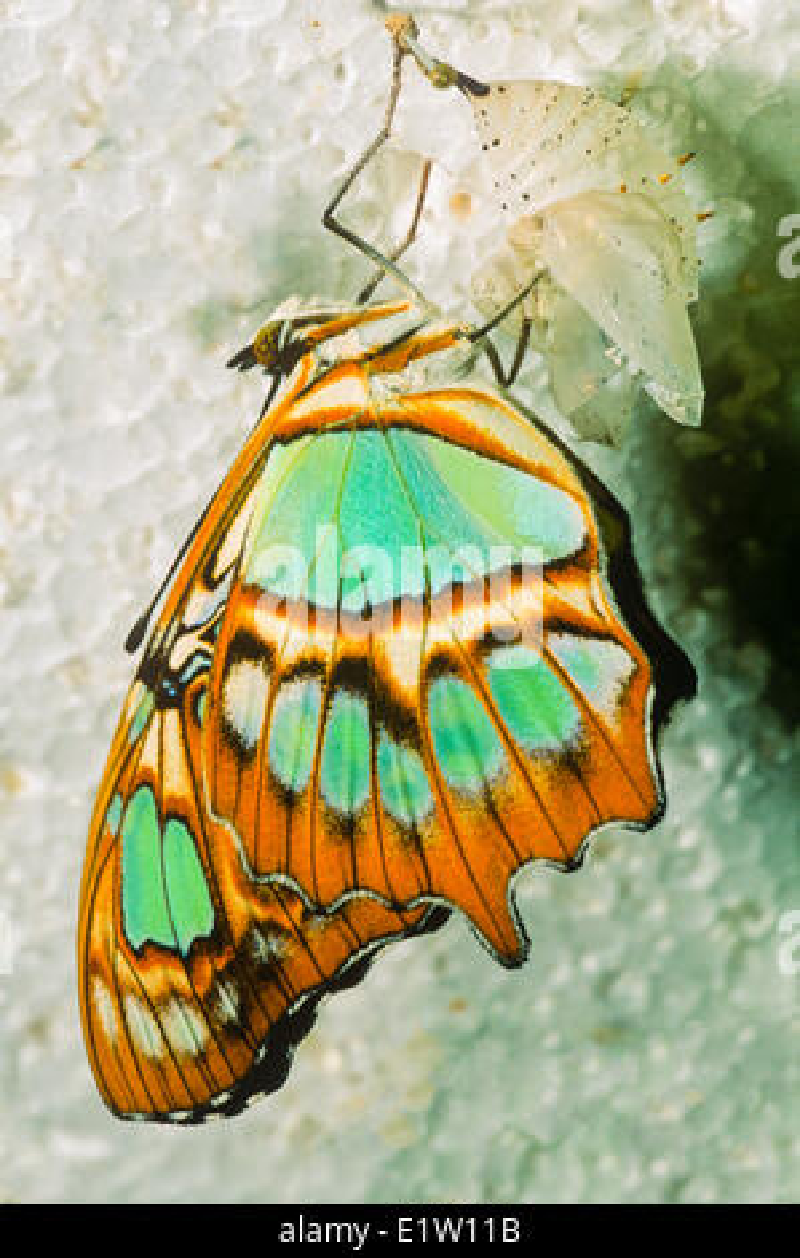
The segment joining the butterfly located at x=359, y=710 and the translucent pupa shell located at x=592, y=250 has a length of 1 in.
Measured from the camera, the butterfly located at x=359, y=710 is 5 in away.
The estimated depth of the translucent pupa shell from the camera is 5 in.
